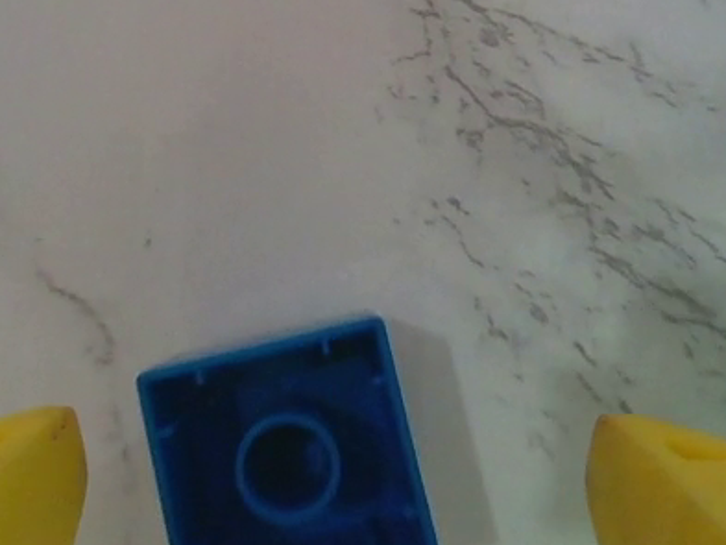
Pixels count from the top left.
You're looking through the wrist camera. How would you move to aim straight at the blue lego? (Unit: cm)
0.5 left and 0.4 down
